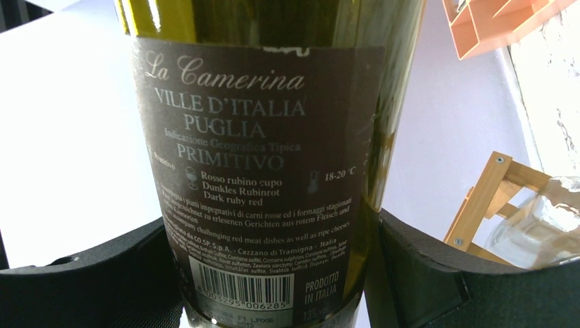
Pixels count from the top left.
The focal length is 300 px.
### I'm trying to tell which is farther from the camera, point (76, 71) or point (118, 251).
point (76, 71)

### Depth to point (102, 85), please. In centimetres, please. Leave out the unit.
68.1

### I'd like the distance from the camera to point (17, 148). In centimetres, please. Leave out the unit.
72.2

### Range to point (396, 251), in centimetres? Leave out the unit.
9.0

